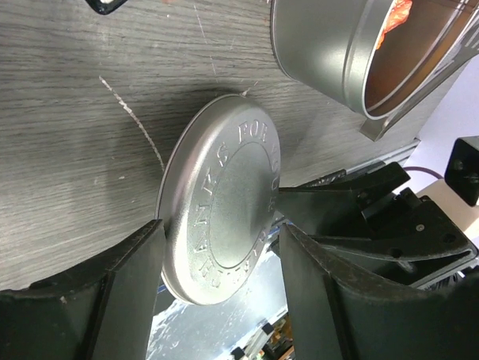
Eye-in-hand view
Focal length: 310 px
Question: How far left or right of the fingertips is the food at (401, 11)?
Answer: 10 cm right

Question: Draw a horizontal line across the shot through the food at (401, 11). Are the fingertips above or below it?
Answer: below

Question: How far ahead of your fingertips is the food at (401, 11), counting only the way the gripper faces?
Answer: about 11 cm

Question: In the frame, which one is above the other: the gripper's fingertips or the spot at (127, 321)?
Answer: the gripper's fingertips

